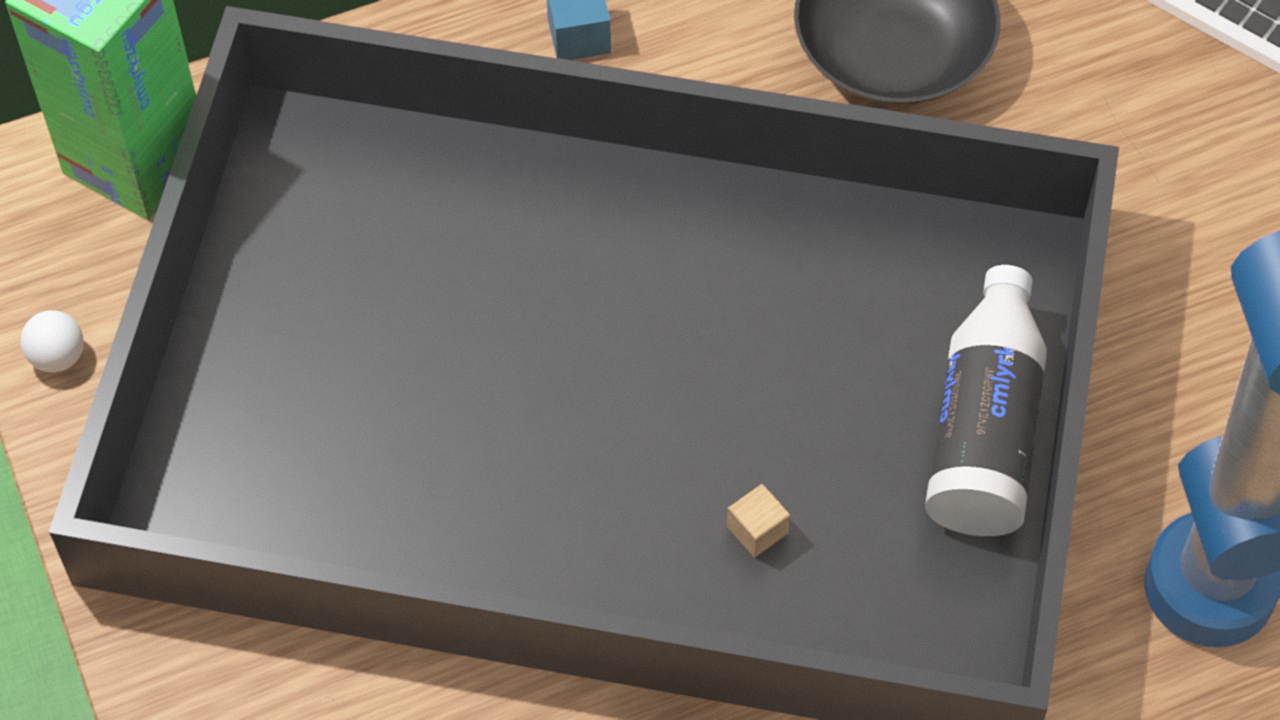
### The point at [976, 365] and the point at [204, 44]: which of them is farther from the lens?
The point at [204, 44]

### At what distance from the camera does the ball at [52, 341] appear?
1.72 m

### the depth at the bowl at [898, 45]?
1.88 m

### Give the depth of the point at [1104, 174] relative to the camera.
1.74 m

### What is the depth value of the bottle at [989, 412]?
1.66 m

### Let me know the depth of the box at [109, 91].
1.68 m

